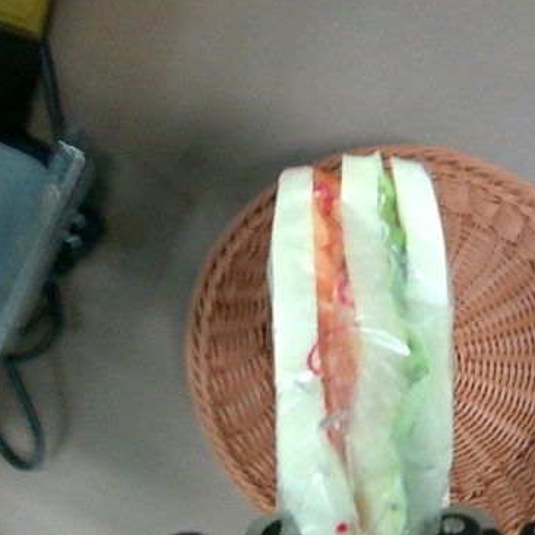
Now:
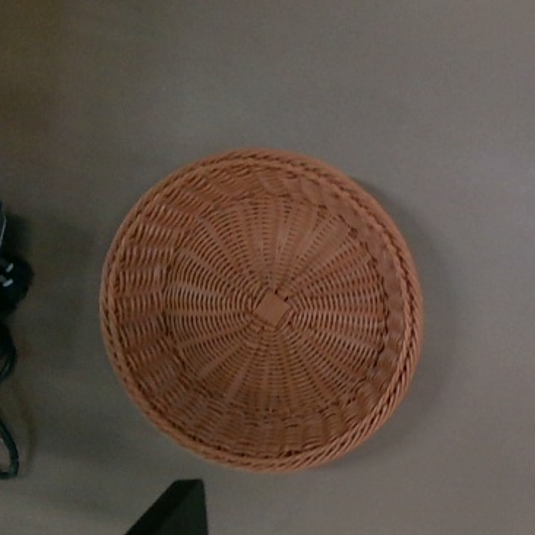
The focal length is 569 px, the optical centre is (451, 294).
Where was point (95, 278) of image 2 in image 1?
[184, 254]
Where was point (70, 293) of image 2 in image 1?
[148, 265]
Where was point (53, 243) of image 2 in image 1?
[139, 196]
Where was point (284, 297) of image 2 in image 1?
hidden
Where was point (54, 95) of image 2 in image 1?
out of view
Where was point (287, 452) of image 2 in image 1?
out of view
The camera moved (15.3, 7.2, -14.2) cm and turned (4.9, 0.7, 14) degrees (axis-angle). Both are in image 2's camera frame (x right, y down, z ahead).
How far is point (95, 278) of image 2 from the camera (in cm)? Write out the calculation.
Same point in image 1: (184, 254)
Lens distortion: small
Without the rotation = (184, 254) rotated by (-4.9, -0.7, -14) degrees = (179, 369)
Disparity in y = 369 − 278 = 91 px
Pixels from centre = 369 − 294 = 75 px
Depth = (focal length × move down − pixels from centre × move ahead) ÷ disparity = (569 × 7.2 − 75 × (-14.2)) ÷ 91 = (4096.8 − (-1065)) ÷ 91 = 5161.8 ÷ 91 = 56.7 cm
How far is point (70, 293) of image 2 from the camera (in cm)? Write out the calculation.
Same point in image 1: (148, 265)
Lens distortion: small
Without the rotation = (148, 265) rotated by (-4.9, -0.7, -14) degrees = (146, 389)
Disparity in y = 389 − 293 = 96 px
Pixels from centre = 389 − 294 = 95 px
Depth = (focal length × move down − pixels from centre × move ahead) ÷ disparity = (569 × 7.2 − 95 × (-14.2)) ÷ 96 = (4096.8 − (-1349)) ÷ 96 = 5445.8 ÷ 96 = 56.7 cm
